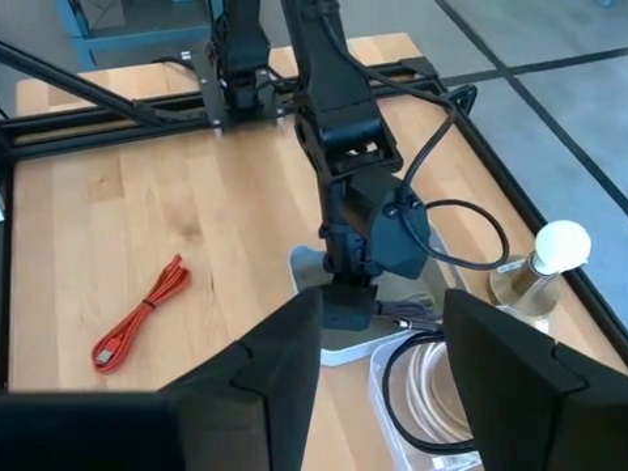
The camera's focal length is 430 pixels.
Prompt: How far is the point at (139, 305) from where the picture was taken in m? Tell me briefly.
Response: 0.540 m or so.

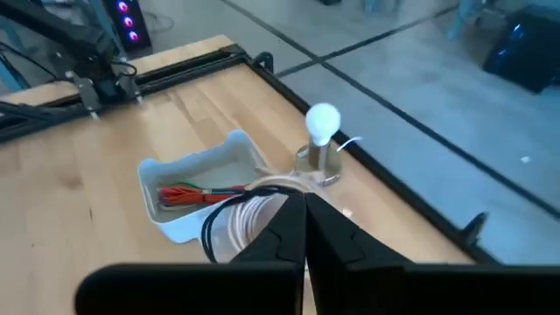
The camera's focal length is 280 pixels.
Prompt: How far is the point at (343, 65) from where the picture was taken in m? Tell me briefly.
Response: 2.452 m or so.

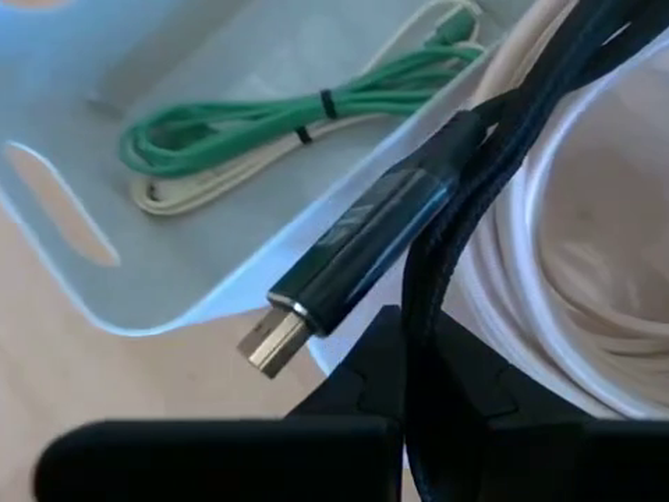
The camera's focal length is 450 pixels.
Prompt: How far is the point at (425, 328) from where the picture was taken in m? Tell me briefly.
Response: 0.088 m or so.

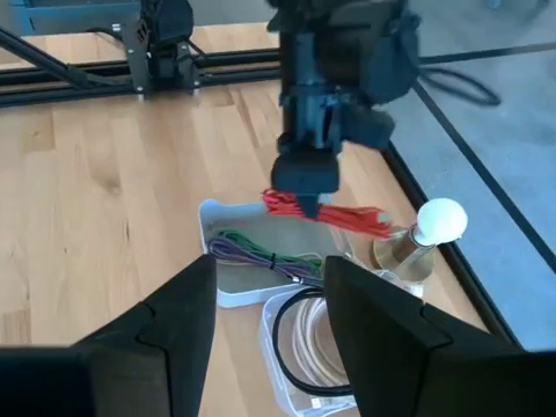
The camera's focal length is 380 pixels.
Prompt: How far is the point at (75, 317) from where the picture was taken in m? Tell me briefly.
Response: 0.465 m or so.

